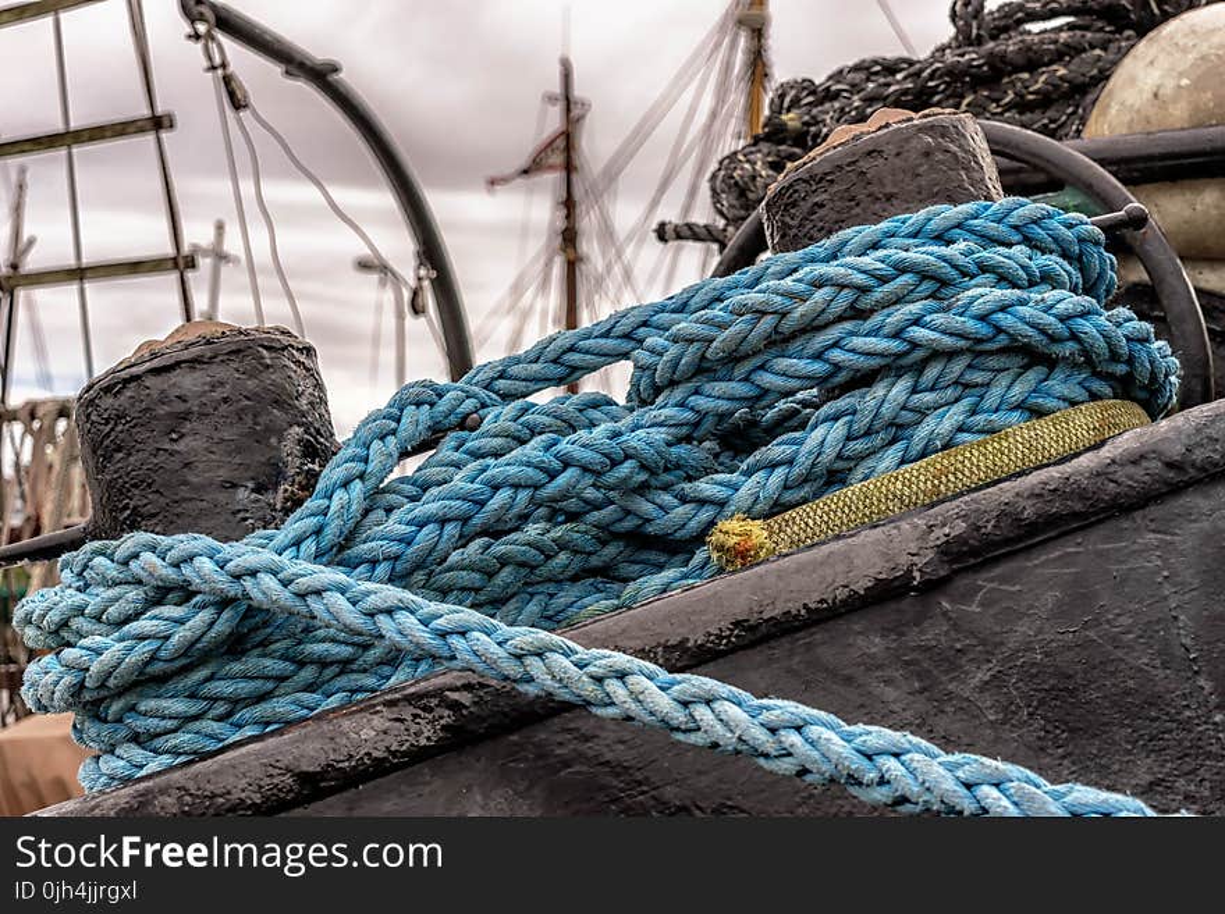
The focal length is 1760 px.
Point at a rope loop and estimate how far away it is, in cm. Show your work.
Position in the image: (609, 508)
Edges: (32, 700), (1143, 324)
Size in the image = sqrt((1143 - 32)^2 + (700 - 324)^2) = 1173 px
Real size: about 103.4 cm
Depth = focal length * real size / size in the image = 1760 * 103.4 / 1173 = 155.1 cm
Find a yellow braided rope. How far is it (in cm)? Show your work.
Position in the image: (923, 483)
Edges: (714, 554), (1136, 408)
Size in the image = sqrt((1136 - 714)^2 + (554 - 408)^2) = 447 px
Real size: about 38.6 cm
Depth = focal length * real size / size in the image = 1760 * 38.6 / 447 = 152.0 cm
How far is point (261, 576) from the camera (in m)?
1.487
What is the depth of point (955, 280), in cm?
155.5
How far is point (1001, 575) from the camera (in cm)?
146.5
